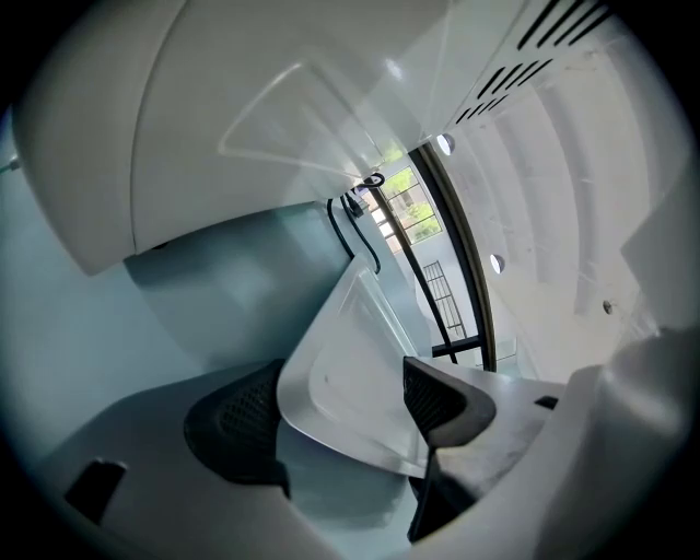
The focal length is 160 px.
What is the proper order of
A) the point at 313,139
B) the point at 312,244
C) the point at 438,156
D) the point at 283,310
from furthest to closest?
the point at 438,156, the point at 312,244, the point at 283,310, the point at 313,139

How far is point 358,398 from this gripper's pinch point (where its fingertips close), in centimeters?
4.6

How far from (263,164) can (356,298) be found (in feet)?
0.572

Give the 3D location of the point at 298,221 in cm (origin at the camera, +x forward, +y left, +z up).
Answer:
(17.2, 5.5, 6.5)

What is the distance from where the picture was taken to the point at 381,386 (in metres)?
0.143

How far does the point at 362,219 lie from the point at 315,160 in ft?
0.952

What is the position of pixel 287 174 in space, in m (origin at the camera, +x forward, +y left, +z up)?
(0.080, 0.034, 0.059)

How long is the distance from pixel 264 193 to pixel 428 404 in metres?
0.140

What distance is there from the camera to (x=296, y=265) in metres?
0.149

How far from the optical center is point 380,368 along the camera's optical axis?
152mm

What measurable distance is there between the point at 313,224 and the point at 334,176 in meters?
0.076

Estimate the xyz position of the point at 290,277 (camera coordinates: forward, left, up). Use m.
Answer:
(0.138, 0.050, 0.003)

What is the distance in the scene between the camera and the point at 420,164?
43.5 cm

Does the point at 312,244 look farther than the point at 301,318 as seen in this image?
Yes

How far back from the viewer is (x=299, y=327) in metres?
0.127

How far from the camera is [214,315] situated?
0.079m

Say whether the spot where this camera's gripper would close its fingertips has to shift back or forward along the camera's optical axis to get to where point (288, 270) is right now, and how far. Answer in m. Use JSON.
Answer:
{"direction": "forward", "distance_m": 0.029}

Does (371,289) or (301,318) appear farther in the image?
(371,289)

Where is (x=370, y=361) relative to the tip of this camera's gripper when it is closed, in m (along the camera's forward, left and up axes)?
(0.035, -0.013, -0.022)

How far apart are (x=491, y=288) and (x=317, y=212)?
565.3cm

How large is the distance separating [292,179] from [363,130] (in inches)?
2.02

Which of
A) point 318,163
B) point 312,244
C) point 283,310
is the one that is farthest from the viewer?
point 312,244

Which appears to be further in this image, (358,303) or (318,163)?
(358,303)

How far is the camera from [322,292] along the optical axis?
0.165 meters

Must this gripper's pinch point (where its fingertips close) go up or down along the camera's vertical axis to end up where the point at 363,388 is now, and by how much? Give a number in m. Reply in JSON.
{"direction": "down", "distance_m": 0.040}

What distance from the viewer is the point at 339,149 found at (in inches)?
3.30

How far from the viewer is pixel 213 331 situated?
76 millimetres
